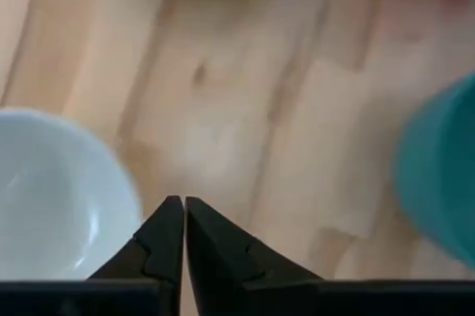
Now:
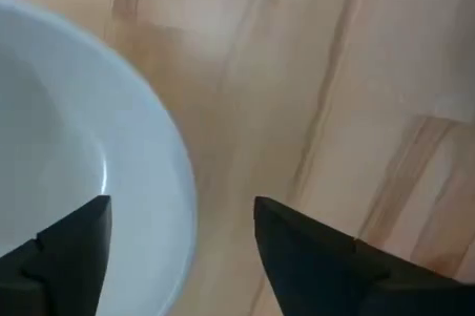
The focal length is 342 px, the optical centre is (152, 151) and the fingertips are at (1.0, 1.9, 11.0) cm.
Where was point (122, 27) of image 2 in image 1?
[124, 143]
